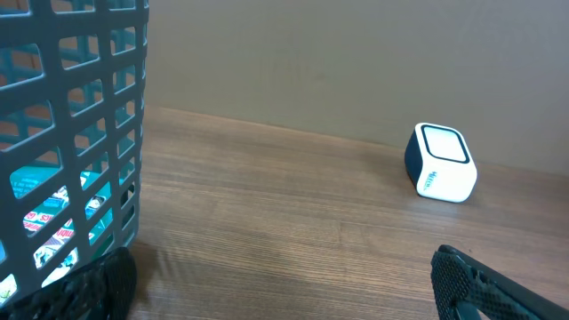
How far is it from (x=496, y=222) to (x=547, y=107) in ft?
1.020

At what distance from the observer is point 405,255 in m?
0.356

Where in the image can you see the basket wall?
(89, 107)

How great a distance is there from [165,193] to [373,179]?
0.339 metres

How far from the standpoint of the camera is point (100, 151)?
175 mm

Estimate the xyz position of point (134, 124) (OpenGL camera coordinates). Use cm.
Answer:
(-11.1, 2.7, -21.2)

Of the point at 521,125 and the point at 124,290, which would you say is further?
the point at 521,125

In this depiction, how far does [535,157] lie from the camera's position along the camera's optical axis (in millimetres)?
633

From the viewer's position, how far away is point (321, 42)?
1.801ft

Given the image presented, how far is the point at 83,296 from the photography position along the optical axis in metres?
0.069

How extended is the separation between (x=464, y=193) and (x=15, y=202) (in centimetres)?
53.5

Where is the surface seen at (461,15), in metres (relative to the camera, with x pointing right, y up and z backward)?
(0.313, 0.257, -0.506)

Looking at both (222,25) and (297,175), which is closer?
(297,175)

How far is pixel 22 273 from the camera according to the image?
5.07 inches

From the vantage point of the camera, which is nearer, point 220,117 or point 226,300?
point 226,300

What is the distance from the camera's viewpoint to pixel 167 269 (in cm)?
28.7

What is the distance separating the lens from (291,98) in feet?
2.001

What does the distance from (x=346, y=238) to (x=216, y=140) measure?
304mm
